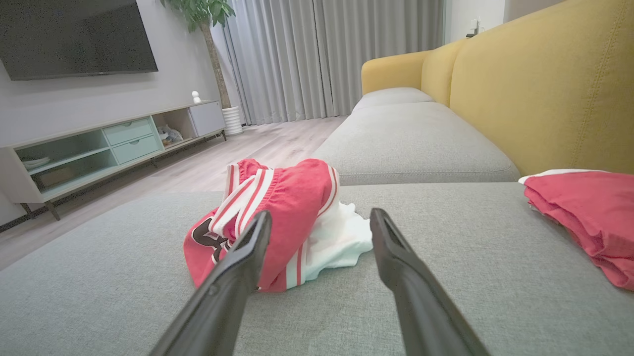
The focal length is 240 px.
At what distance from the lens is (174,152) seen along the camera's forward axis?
2.908m

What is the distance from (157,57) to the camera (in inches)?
101.21

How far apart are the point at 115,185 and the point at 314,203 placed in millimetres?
2519

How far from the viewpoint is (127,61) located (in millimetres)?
2172

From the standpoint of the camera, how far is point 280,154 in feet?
7.192

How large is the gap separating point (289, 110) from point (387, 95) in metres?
2.158

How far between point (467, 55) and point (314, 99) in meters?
2.802

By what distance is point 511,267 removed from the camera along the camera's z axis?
0.740 ft

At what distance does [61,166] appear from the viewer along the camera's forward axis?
1.723 metres

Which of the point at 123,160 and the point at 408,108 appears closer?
the point at 408,108

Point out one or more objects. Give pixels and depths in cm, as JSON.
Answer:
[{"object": "garment", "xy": [278, 212], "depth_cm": 20.7}]

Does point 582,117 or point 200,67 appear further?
point 200,67

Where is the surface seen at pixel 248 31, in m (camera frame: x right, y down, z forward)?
(-1.005, -2.420, 3.491)

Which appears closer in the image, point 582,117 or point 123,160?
point 582,117

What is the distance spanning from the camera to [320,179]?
244 millimetres

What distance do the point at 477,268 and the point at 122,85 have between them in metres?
3.040

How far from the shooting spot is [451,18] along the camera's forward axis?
8.051 ft

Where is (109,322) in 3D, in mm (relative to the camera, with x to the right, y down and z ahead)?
(-213, 127, 240)
